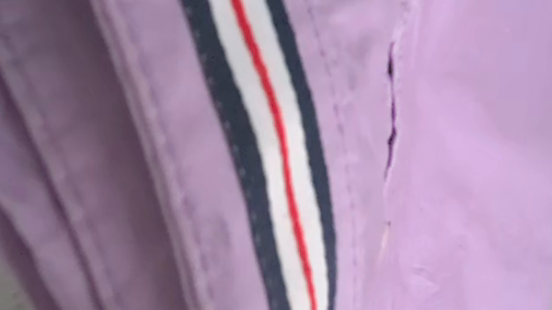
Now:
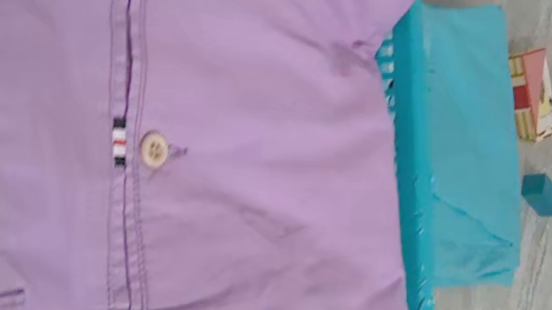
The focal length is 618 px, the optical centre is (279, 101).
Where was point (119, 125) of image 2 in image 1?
out of view
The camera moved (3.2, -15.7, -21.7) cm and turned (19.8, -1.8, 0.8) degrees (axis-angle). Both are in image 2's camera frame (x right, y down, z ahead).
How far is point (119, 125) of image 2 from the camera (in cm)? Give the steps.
In image 1: out of view, so can't triangulate
Depth by eye ~ 26.1 cm
